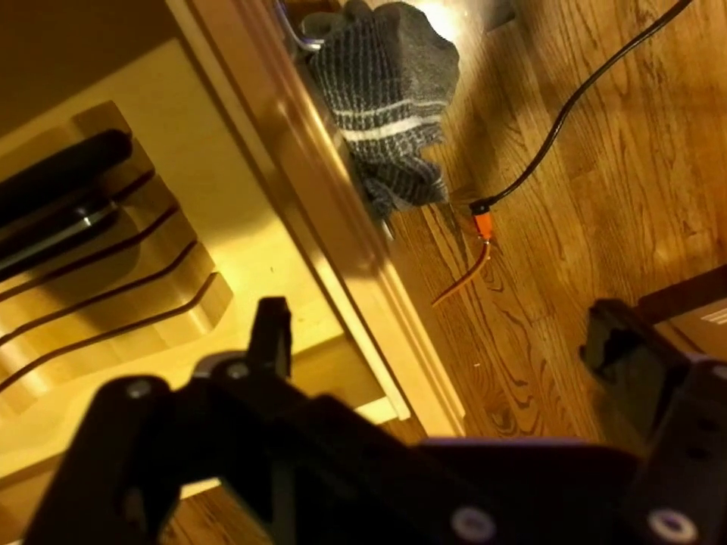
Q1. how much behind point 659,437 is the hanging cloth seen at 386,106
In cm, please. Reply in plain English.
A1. It's 16.5 centimetres deeper.

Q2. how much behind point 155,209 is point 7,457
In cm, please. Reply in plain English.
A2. It's 9.1 centimetres deeper.

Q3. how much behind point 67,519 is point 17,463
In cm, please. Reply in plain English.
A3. It's 32.5 centimetres deeper.

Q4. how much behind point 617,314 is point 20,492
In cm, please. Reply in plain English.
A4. It's 24.0 centimetres deeper.

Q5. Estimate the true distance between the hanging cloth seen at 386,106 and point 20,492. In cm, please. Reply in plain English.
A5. It's about 37.4 centimetres.

